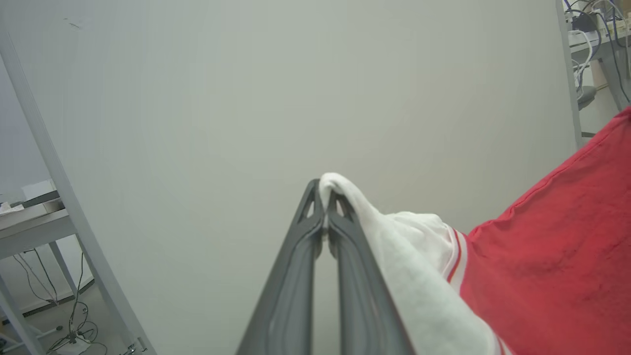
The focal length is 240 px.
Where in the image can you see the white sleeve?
[379, 227]

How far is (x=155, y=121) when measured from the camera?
1.260 feet

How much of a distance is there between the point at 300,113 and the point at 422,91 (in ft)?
0.839

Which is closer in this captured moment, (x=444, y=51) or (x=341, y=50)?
(x=341, y=50)

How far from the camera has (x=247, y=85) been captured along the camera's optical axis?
0.398 metres

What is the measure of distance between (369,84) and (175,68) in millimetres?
333

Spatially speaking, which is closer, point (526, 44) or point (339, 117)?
point (339, 117)

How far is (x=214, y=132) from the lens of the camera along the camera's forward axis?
1.321 ft

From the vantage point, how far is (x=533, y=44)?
1.741 ft

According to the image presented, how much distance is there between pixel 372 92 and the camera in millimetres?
452

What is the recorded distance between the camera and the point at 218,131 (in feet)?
1.323

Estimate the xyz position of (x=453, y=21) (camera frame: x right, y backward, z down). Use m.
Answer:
(0.280, -0.476, -0.299)

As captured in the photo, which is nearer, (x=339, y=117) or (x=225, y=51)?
(x=225, y=51)

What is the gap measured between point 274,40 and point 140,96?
233 mm

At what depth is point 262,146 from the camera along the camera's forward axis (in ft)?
1.392

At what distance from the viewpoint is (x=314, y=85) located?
42.0cm

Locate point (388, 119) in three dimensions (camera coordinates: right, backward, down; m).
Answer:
(0.144, -0.473, -0.098)

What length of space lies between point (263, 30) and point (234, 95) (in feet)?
0.383
